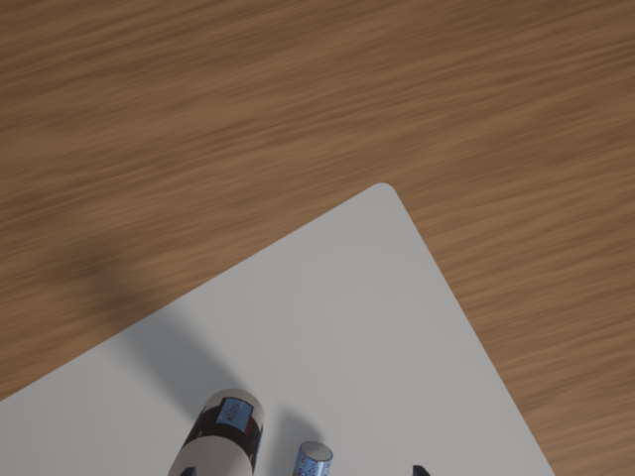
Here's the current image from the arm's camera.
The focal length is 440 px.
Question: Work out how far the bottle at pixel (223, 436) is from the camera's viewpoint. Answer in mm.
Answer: 273 mm

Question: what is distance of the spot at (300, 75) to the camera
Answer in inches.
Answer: 12.7 in

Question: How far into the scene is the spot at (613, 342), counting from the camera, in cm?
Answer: 34.1 cm

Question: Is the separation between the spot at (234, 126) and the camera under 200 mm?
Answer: no

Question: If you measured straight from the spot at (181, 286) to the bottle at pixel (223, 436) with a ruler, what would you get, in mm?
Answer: 115 mm

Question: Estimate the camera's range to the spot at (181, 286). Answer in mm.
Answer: 336 mm

